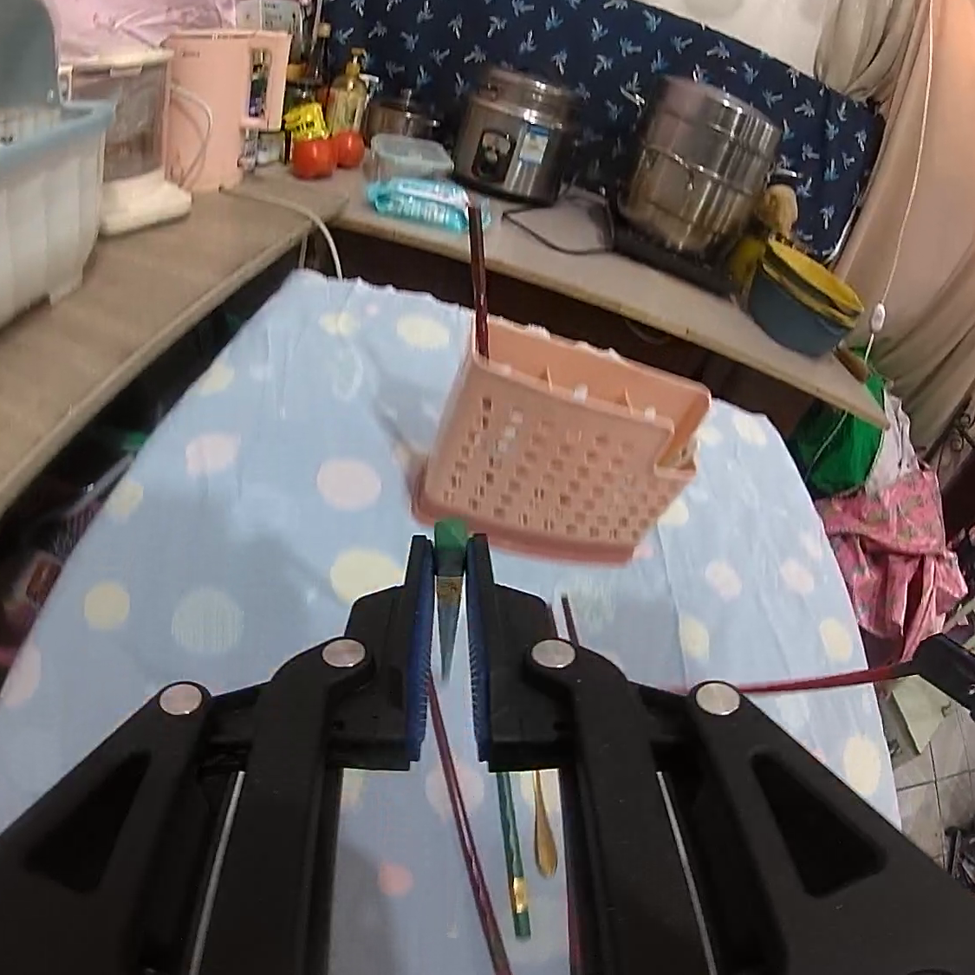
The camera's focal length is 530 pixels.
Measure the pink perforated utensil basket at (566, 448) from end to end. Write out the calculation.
True size ≈ 15.9 cm
Edges: (531, 552), (602, 351)
Size in the image = √((602 − 531)² + (552 − 351)²) = 213 px
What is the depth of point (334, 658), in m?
0.07
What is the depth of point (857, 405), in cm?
77.9
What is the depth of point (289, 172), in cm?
88.8
